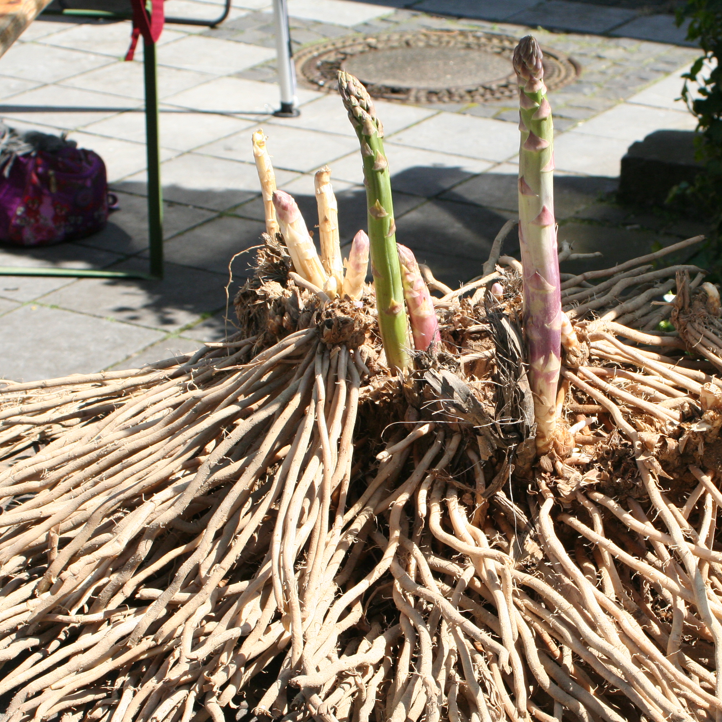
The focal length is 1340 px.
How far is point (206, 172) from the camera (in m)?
2.915
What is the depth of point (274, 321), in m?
1.430
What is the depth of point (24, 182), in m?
2.542
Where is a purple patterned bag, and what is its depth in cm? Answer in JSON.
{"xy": [40, 187], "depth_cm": 255.5}
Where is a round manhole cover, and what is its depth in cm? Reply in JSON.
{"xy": [429, 66], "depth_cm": 360.8}
